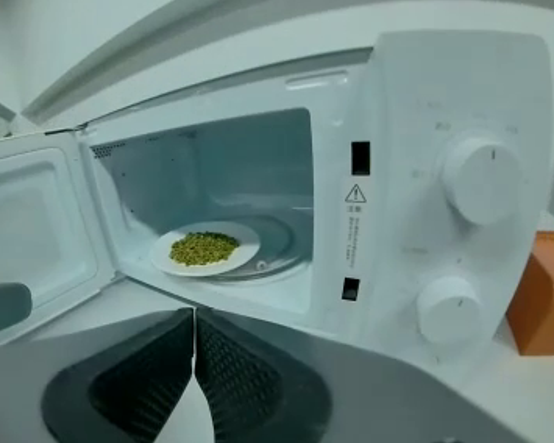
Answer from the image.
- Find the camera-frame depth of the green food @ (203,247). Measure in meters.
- 0.312 m.
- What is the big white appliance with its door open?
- A microwave oven
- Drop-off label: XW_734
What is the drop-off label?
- XW_734
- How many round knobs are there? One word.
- Two
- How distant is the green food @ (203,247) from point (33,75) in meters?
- 2.121 m.
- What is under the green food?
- It is a white plate.
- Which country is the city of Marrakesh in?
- Marrakesh is in Morocco.
